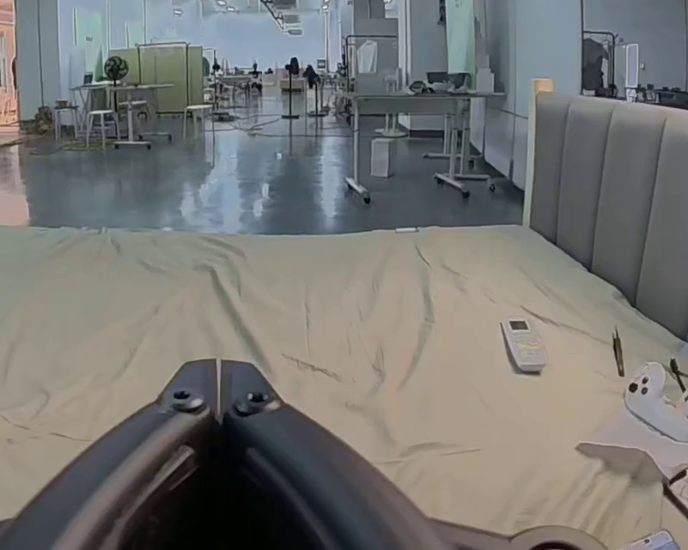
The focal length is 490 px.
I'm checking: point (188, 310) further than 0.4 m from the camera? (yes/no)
Yes.

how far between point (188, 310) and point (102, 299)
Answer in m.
0.167

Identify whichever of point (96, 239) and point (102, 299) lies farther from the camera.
point (96, 239)

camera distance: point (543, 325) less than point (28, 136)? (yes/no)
Yes.

